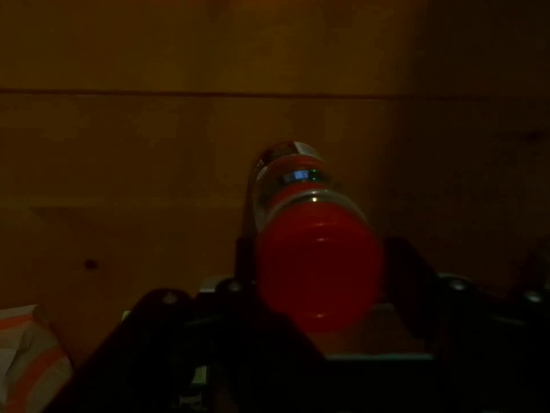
Q1. How far is the surface at column 345, row 320 located from the surface at column 93, row 324 (millimeters)? Number only.
A1. 254

Q2. Is the surface at column 255, row 83 in excess of 100 mm from the lens?
A2. Yes

Q3. camera to the surface at column 435, row 21 distance pls
Answer in millimeters. Number only.
A3. 273

Q4. Estimate the camera's range to the surface at column 292, row 127. Answer in millimeters. Number only.
A4. 290

Q5. I need the actual distance from the surface at column 547, row 69 to the surface at column 435, row 21, not the on-screen one. Answer in millimeters. Number only.
A5. 84

Q6. How far is the surface at column 93, row 324 from where the picture was taken (millimeters)? Number only.
A6. 342

Q7. Relative to the camera, is the surface at column 547, row 69 farther off than the surface at column 345, row 320?
A7. Yes

